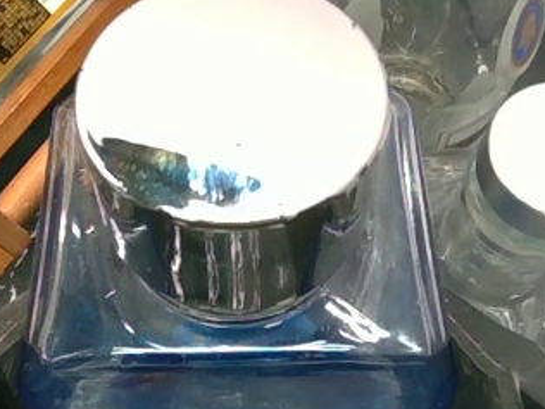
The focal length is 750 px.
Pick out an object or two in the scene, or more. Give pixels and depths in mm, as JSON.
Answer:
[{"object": "blue wine bottle", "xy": [226, 370], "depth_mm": 97}]

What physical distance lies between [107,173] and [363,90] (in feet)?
0.106

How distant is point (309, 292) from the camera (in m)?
0.097

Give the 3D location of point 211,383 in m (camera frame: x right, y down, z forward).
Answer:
(-0.008, 0.023, 0.098)

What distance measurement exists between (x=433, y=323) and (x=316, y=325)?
1.7 cm

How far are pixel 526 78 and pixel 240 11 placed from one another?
369 millimetres

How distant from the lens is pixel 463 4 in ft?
0.858

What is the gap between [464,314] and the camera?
0.114 meters

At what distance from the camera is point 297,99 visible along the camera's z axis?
91 mm

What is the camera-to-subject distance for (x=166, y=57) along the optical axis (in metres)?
0.094

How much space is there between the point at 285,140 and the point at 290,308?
23 mm

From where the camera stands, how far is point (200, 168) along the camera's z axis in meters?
0.087

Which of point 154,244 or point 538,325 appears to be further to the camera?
point 538,325

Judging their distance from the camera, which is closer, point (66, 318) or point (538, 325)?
point (66, 318)

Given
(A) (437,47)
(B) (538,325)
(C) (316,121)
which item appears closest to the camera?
(C) (316,121)

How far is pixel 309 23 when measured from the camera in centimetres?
9.6

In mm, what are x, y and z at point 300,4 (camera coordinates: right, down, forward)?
(4, -26, 98)

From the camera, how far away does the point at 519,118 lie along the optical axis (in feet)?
0.534
